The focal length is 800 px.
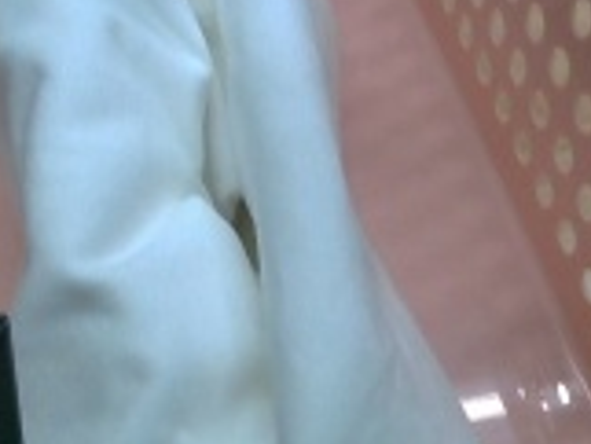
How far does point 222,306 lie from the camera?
14.2 centimetres

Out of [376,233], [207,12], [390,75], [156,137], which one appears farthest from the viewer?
[390,75]

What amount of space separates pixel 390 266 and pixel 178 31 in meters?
0.089

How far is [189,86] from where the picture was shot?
7.02 inches

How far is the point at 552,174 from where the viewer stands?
21.1 centimetres

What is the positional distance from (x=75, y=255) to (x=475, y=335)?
4.71 inches

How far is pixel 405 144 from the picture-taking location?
25.0 centimetres

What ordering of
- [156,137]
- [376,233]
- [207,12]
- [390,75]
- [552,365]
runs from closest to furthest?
[156,137]
[207,12]
[552,365]
[376,233]
[390,75]

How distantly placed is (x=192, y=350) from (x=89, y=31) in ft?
0.233

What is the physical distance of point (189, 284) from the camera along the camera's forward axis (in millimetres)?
141

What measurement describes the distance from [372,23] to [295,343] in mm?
168

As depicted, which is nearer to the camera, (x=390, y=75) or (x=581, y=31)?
(x=581, y=31)

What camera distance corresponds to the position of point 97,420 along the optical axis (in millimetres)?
129

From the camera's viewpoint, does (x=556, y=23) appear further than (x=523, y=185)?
No

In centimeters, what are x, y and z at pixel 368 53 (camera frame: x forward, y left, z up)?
(26.9, -2.4, 5.5)

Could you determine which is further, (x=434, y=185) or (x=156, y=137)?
(x=434, y=185)

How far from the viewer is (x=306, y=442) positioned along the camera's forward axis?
124mm

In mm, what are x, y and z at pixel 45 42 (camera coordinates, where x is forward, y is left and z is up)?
(161, 49, 35)

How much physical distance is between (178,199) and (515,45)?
4.33 inches

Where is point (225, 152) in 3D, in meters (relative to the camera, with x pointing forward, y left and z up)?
(0.184, 0.016, 0.015)

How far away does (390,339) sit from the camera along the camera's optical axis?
0.470 ft

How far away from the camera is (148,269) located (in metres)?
0.140

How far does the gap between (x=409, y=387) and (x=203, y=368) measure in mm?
37
